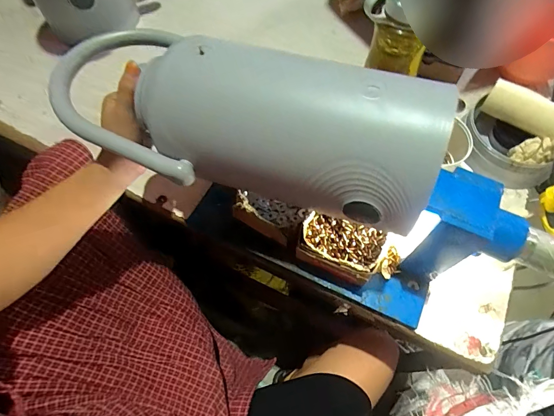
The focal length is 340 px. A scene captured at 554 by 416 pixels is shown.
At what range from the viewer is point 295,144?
34.4 centimetres

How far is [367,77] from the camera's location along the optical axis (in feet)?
0.981

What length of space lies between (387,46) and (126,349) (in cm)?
60.0

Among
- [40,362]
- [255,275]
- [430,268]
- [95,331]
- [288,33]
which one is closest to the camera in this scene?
[430,268]

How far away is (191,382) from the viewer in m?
0.522

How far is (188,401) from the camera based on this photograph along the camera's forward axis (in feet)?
1.648

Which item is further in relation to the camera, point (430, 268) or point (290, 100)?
point (430, 268)

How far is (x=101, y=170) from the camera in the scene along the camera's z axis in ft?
1.354

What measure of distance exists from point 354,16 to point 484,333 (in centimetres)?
73.5

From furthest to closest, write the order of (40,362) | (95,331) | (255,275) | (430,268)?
(255,275), (95,331), (40,362), (430,268)

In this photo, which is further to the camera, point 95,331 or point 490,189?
point 95,331

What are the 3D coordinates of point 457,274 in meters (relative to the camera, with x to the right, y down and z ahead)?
(0.264, 0.096, 0.465)

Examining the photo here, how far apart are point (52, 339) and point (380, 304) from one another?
430mm

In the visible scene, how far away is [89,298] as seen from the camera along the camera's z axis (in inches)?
20.04

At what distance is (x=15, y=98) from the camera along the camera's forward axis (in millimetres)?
661

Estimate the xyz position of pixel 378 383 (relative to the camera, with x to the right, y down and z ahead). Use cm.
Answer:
(17.2, 29.4, 55.1)

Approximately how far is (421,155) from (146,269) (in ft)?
1.521

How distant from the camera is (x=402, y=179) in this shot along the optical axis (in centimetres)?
29.7

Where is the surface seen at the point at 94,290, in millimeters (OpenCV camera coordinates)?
(-259, 119, 514)

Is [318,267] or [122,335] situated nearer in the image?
[318,267]

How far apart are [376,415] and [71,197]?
0.997 m

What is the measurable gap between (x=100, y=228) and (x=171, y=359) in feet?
0.745

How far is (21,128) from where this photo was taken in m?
0.627
